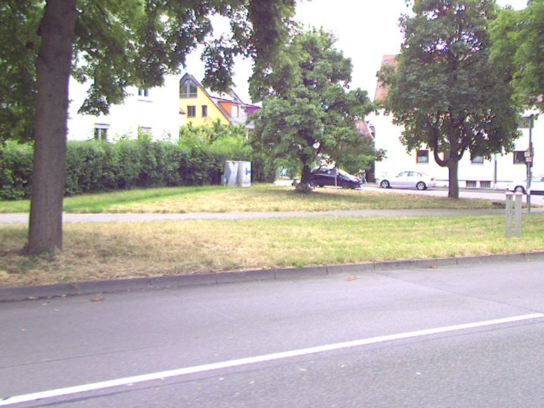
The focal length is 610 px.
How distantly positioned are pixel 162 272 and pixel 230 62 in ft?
14.3

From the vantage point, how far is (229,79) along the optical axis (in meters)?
11.2

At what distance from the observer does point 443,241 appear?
496 inches

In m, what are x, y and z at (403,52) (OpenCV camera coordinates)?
(6.41, -7.09, 29.50)

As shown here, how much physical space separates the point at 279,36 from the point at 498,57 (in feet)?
52.9

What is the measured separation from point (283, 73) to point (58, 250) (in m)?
4.50

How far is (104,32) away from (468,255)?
8.35 meters

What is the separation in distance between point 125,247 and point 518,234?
1005 cm

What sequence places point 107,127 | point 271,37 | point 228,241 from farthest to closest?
point 107,127 → point 228,241 → point 271,37

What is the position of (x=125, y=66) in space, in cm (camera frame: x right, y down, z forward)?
(-315, -282, 1288)

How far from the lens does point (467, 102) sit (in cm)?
2745

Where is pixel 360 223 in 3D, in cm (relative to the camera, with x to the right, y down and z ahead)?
(247, 51, 1715)

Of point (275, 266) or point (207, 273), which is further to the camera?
point (275, 266)

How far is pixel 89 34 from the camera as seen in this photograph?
10273 millimetres

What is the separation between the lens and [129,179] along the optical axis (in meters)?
27.9

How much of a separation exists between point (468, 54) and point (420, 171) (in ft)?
63.3

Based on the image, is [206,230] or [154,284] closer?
[154,284]

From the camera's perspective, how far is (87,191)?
2410cm

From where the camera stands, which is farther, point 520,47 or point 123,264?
point 520,47

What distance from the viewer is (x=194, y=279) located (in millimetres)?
8763

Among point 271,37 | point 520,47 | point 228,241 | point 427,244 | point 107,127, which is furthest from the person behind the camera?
point 107,127

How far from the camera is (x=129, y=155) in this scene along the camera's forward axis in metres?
26.6

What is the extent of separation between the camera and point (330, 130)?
28.8 m
